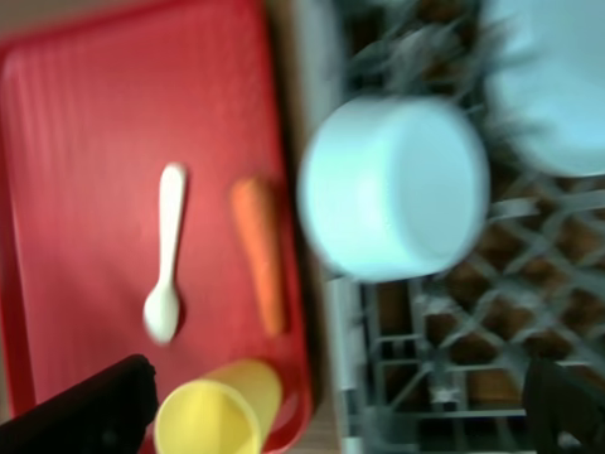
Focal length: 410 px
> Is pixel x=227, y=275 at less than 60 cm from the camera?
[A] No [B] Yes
B
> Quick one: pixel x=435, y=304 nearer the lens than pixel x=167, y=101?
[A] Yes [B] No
A
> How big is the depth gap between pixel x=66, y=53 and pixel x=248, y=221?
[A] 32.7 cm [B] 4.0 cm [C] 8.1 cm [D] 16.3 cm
C
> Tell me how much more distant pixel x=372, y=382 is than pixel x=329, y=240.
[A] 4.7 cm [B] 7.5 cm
B
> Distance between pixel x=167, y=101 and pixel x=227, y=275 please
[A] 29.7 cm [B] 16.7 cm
B
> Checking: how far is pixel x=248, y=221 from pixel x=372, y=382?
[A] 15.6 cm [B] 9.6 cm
A
